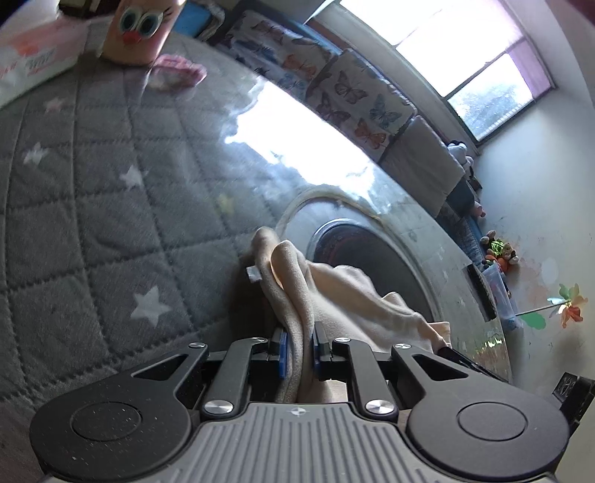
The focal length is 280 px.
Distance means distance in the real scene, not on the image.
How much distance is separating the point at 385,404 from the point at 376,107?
1.782 m

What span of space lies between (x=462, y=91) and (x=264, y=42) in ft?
6.739

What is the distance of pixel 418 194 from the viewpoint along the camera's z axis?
5.842 ft

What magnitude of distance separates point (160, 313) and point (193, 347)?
6.7cm

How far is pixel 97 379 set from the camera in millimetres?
103

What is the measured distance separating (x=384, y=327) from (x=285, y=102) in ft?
1.273

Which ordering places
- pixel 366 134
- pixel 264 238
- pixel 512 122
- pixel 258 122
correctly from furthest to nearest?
pixel 512 122 → pixel 366 134 → pixel 258 122 → pixel 264 238

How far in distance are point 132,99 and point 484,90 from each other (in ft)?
10.197

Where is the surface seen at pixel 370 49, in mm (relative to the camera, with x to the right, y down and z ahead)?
(596, -1803, 1793)

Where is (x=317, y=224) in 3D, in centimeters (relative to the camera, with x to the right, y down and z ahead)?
(1.8, -3.8, 29.4)

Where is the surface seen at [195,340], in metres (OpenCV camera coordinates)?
(-0.062, 0.047, 0.152)

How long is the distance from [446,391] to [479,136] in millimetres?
3268

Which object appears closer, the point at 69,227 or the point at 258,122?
the point at 69,227

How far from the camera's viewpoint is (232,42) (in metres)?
1.117

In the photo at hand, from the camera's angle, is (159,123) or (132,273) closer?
(132,273)

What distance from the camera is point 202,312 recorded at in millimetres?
164

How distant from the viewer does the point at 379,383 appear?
7.2 centimetres

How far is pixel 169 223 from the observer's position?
17.8cm

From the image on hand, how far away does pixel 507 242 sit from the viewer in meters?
1.687

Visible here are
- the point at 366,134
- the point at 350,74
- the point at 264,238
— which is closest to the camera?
the point at 264,238

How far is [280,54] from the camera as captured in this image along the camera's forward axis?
1.244 meters

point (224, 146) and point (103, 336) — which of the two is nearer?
point (103, 336)

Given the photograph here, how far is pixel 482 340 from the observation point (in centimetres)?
48.0
